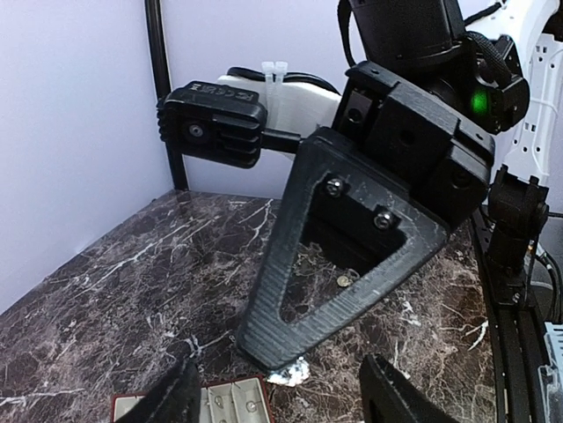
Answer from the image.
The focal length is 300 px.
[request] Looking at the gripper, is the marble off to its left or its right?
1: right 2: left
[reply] 2
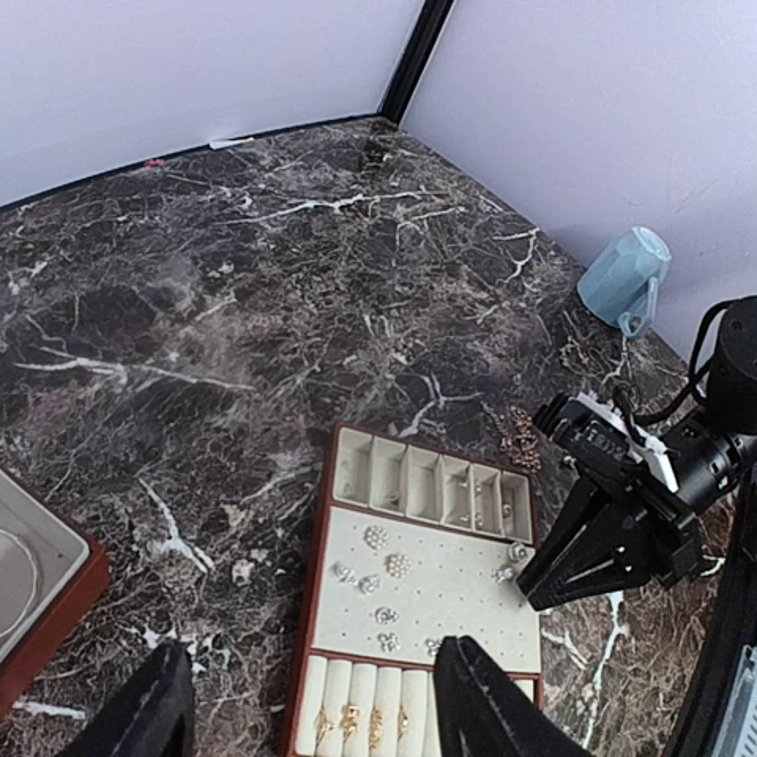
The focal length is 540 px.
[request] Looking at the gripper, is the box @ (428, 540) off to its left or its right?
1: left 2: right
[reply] 2
